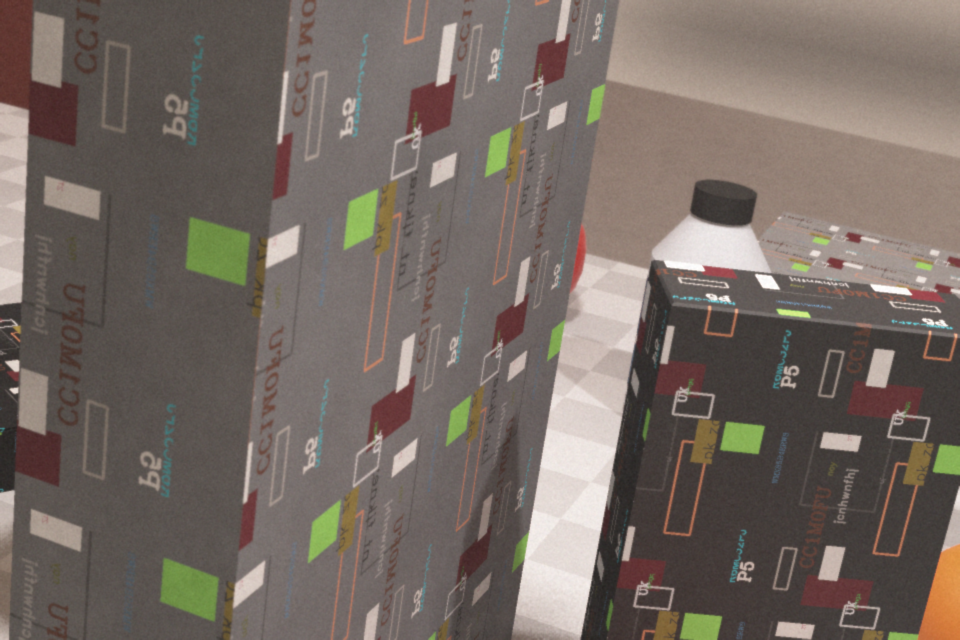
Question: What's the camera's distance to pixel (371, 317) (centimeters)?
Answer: Maybe 38.7 cm.

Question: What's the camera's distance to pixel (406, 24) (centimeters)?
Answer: Maybe 36.1 cm.

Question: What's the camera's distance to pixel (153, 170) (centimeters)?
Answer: Maybe 33.3 cm.

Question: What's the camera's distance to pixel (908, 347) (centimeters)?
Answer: Maybe 44.6 cm.

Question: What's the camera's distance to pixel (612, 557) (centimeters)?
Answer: Maybe 48.1 cm.

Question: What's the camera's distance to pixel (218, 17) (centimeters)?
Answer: Maybe 31.7 cm.

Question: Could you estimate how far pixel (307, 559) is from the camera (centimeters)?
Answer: It's 39.0 cm away.

